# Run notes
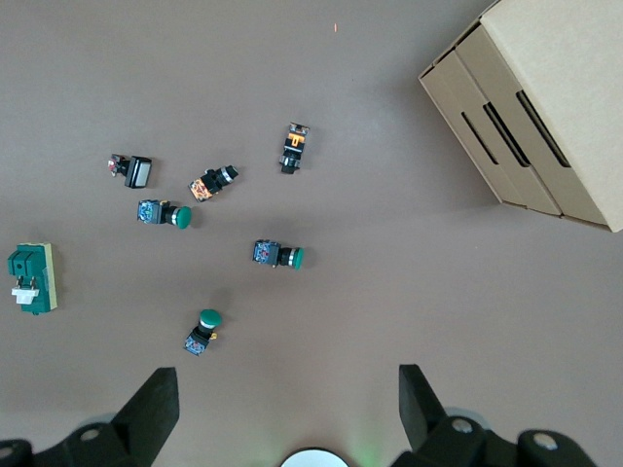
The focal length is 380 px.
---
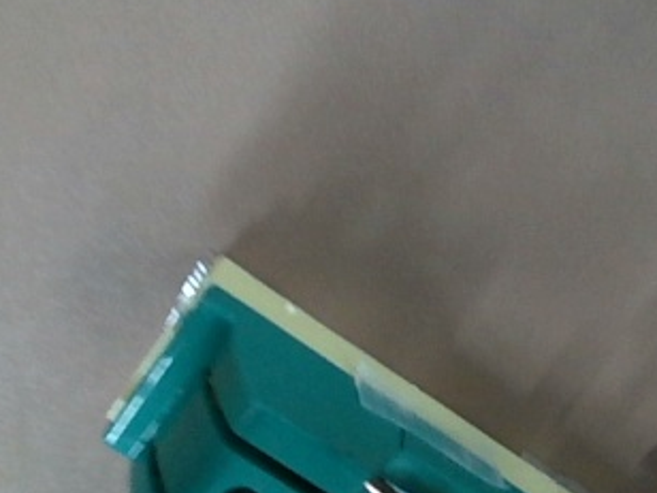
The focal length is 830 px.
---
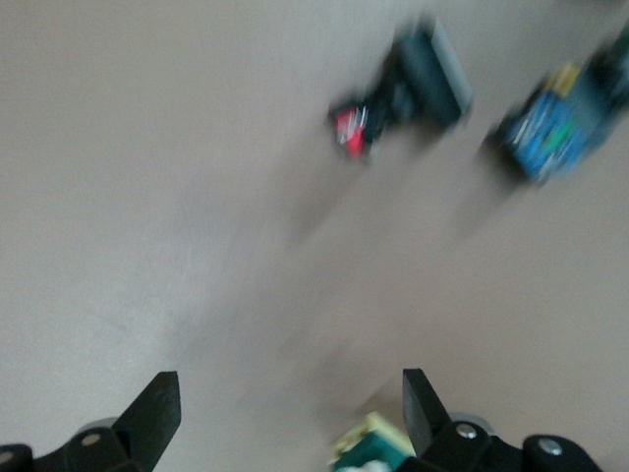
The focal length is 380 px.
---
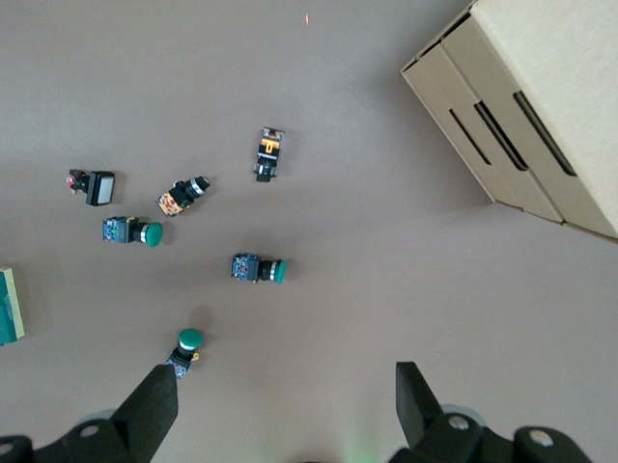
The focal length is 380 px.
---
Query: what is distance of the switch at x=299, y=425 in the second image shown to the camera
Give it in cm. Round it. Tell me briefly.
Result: Around 15 cm.
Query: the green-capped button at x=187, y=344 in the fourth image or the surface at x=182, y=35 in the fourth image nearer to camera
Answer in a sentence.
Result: Pretty sure it's the surface at x=182, y=35 in the fourth image.
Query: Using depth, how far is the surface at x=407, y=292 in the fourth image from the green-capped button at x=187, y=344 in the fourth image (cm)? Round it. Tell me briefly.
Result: Somewhere around 36 cm.
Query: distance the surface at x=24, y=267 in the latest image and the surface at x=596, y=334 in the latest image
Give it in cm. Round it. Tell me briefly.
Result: Roughly 94 cm.
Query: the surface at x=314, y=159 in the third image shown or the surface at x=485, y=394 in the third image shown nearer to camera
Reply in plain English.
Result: Looks like the surface at x=314, y=159 in the third image shown.
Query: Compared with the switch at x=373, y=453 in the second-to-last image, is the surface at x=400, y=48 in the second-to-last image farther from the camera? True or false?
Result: False
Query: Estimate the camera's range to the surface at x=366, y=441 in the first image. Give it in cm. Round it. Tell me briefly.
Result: Somewhere near 70 cm.
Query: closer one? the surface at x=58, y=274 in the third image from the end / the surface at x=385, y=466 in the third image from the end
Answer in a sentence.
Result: It looks like the surface at x=385, y=466 in the third image from the end is nearer.
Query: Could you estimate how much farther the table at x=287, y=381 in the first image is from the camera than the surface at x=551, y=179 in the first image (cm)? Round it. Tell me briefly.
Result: Around 28 cm deeper.
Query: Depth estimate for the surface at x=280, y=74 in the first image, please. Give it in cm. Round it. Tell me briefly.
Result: Roughly 58 cm.
